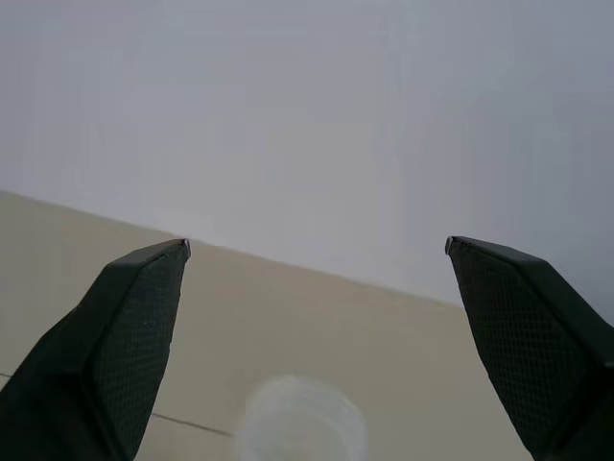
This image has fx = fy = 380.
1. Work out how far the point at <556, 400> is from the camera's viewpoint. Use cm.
Roughly 6 centimetres from the viewpoint.
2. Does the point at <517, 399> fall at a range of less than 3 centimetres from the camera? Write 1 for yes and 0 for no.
0
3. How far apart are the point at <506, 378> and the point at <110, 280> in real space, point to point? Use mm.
Around 79 millimetres, point to point.
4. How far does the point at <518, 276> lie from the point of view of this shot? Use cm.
Around 7 centimetres.
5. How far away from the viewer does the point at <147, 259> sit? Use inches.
The camera is 3 inches from the point at <147, 259>.
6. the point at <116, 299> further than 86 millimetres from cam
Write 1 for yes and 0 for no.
0
